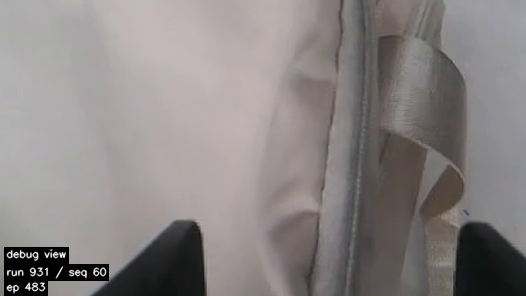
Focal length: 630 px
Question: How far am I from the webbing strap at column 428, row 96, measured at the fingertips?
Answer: 3.9 in

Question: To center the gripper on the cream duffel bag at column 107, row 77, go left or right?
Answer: Left

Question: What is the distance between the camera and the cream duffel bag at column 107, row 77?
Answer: 7.7 in

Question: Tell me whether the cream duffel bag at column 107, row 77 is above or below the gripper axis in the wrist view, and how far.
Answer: 0.4 in up

